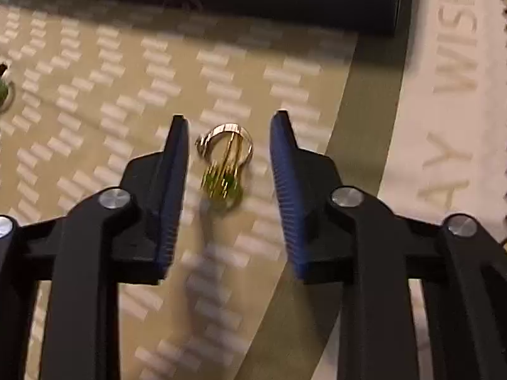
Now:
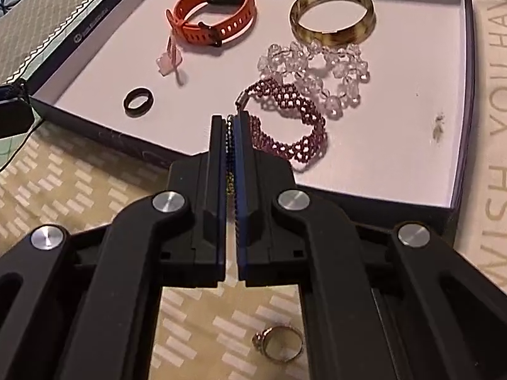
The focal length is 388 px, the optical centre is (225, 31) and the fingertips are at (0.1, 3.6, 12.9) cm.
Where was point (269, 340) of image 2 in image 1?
[215, 147]
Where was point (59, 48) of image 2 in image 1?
out of view
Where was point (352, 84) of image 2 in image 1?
out of view
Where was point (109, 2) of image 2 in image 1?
out of view
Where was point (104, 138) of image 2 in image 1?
out of view
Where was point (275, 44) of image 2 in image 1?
out of view
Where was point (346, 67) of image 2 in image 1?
out of view
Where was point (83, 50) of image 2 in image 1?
out of view
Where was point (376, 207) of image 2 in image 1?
out of view
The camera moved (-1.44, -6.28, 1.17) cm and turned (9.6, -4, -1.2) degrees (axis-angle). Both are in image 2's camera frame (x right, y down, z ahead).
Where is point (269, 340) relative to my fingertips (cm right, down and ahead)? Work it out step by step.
Match in image 1: (215, 147)
Lens distortion: too large to triangulate
Depth by eye ≈ 12.5 cm
Right of the camera ≈ 1.9 cm
Down from the camera ≈ 13.1 cm
From the fingertips = (right, down, depth) − fingertips = (1.9, 13.1, 12.5) − (0.1, 3.6, 12.9) = (1.8, 9.5, -0.4) cm
If I closed now, would that point be between the fingertips? no
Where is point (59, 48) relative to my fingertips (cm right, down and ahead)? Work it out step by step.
Match in image 1: out of view, so can't triangulate
Depth by eye ≈ 30.4 cm
Right of the camera ≈ -13.9 cm
Down from the camera ≈ 1.4 cm
From the fingertips = (right, down, depth) − fingertips = (-13.9, 1.4, 30.4) − (0.1, 3.6, 12.9) = (-14.0, -2.2, 17.5) cm
If I closed now, would that point be between the fingertips? no
